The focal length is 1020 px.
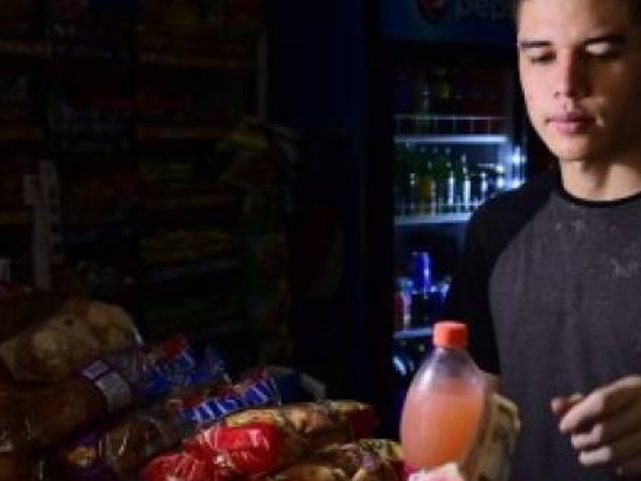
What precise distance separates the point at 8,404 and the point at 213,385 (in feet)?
1.45

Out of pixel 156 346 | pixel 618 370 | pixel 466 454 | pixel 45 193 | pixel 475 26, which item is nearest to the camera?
pixel 466 454

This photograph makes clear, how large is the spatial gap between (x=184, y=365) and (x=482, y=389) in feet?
3.87

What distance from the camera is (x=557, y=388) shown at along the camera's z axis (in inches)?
76.8

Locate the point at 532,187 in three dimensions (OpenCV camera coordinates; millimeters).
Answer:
(453, -113, 2164)

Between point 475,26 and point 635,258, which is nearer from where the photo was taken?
point 635,258

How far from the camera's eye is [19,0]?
12.7ft

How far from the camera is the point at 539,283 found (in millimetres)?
2013

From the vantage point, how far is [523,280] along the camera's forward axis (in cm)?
204

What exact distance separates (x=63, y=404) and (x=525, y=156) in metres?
3.81

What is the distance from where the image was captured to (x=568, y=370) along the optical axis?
6.33 ft

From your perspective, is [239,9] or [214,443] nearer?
[214,443]

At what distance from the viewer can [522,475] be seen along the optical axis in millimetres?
2018

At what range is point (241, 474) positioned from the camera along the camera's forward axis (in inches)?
75.0

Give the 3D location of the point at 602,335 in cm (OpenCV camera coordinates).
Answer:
(53, 18, 190)

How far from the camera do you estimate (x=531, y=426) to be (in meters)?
1.98

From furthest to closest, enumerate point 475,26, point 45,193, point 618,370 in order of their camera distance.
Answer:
point 475,26 → point 45,193 → point 618,370

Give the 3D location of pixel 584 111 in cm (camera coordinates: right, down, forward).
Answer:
(49, -24, 189)

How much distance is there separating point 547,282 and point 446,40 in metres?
3.05

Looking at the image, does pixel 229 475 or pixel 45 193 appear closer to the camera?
pixel 229 475

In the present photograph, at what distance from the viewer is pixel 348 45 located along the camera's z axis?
4829mm

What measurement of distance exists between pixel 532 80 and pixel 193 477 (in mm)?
991

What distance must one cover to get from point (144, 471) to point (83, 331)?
15.4 inches
